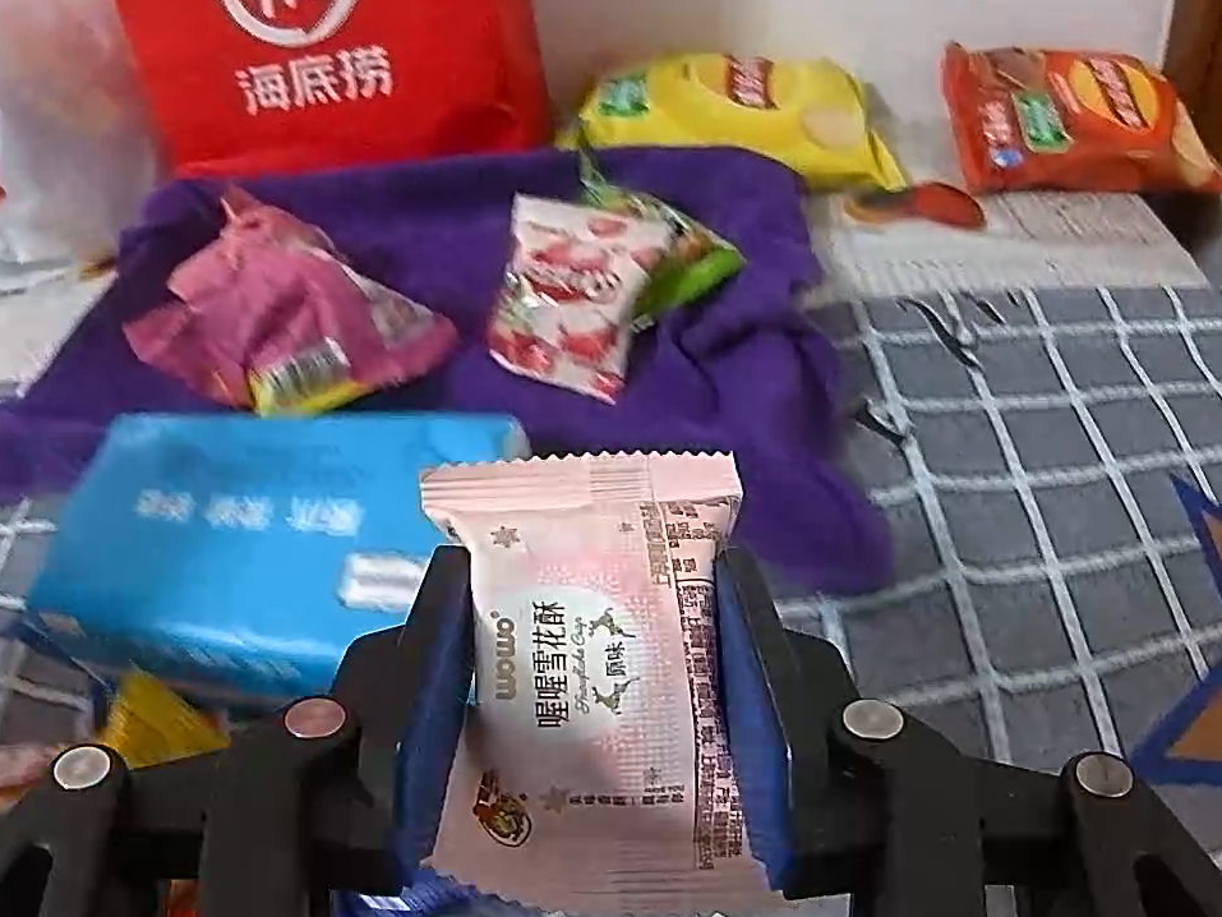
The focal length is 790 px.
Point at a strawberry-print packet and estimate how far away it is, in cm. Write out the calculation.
Position in the image: (573, 300)
Edge pixels: (558, 385), (596, 209)
Size in pixels = √((596 - 558)² + (385 - 209)²) = 180 px
Actual size ≈ 7.7 cm
Distance = focal length × actual size / size in pixels = 790 × 7.7 / 180 = 33.8 cm
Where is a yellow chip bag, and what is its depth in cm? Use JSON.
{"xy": [746, 109], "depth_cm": 41.7}
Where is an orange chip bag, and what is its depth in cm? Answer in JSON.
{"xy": [1078, 115], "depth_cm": 39.9}
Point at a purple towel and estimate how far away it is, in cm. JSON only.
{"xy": [708, 332], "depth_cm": 30.5}
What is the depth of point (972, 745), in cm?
18.8
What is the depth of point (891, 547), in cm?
24.2
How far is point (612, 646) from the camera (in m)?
0.105
